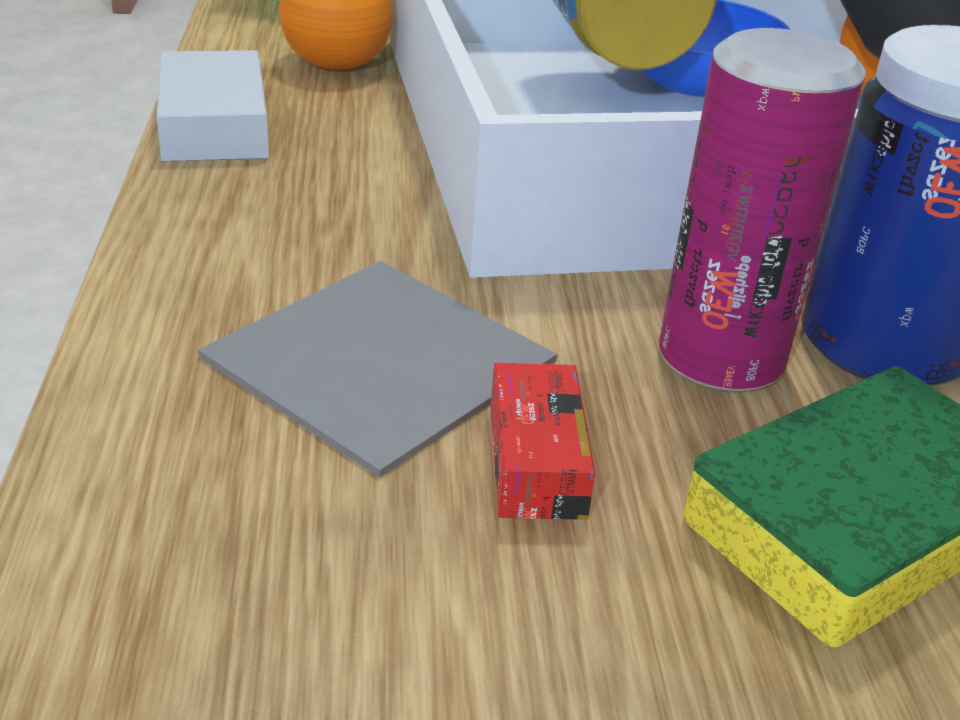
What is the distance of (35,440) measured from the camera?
407mm

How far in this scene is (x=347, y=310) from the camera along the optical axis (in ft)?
1.581

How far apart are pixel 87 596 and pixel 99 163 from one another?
72.27 inches

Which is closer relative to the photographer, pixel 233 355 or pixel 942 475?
pixel 942 475

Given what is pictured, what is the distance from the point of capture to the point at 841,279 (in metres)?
0.455

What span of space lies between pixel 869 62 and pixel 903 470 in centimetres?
37.2

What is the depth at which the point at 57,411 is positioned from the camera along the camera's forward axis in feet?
1.380

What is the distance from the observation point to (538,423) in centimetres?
39.6

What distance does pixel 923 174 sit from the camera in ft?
1.352

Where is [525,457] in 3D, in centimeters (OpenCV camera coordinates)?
(1.5, 3.3, 38.1)

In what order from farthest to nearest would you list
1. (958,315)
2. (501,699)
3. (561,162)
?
(561,162) → (958,315) → (501,699)

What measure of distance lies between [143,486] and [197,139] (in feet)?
0.836

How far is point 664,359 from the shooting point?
1.528ft

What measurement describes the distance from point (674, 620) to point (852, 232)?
18.0cm

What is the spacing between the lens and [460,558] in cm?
37.2

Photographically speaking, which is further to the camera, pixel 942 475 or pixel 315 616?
pixel 942 475

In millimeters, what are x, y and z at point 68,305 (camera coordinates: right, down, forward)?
(-605, -80, 1666)
